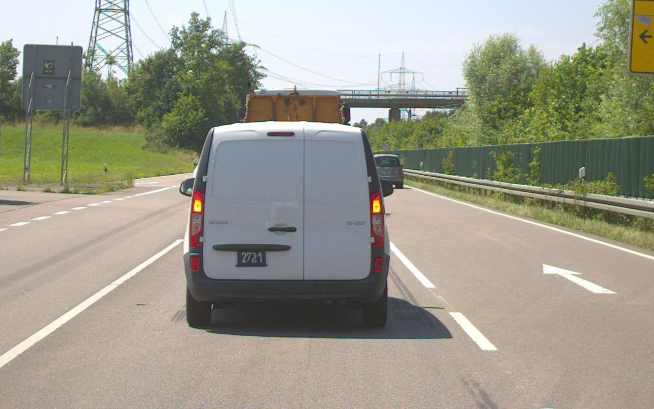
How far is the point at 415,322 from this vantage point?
1518cm

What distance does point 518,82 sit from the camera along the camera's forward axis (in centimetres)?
7812

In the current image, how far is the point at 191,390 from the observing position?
1048 cm

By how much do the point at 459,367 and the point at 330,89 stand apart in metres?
30.8

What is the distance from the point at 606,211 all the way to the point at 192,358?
2617 centimetres

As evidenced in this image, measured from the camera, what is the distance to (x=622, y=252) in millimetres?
26357

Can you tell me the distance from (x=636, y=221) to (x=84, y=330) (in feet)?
70.7

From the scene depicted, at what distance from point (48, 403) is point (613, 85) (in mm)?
43306

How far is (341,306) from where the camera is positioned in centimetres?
1373

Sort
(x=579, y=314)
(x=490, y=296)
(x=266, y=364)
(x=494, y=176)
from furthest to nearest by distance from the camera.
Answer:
(x=494, y=176)
(x=490, y=296)
(x=579, y=314)
(x=266, y=364)

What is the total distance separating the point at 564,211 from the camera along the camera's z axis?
41.0 meters

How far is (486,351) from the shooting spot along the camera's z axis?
12.8 meters

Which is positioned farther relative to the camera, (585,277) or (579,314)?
(585,277)

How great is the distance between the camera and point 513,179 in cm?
5252

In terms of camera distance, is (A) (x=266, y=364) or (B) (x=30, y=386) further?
(A) (x=266, y=364)

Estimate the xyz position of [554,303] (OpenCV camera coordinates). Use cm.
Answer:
(236, 102, 1723)

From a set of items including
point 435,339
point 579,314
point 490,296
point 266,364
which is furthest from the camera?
point 490,296

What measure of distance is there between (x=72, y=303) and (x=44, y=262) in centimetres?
654

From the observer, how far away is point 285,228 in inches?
539

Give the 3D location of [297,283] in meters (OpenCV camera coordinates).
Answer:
(-0.25, 0.65, 13.65)

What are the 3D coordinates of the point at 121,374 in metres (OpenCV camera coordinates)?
(-1.40, 1.15, 11.27)

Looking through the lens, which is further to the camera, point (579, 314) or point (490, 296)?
point (490, 296)

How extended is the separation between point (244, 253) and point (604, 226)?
21002 mm
